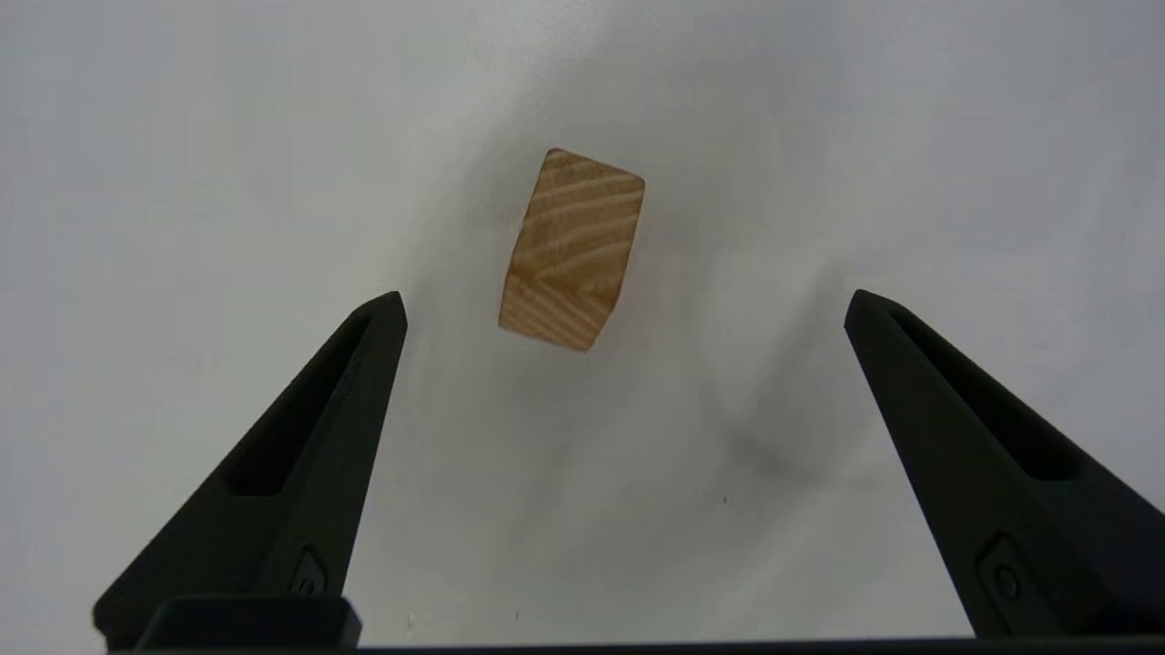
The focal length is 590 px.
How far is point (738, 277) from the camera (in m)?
0.152
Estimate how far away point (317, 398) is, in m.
0.094
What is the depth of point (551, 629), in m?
0.202
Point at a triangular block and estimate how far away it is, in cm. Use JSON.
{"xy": [571, 250], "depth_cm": 13.2}
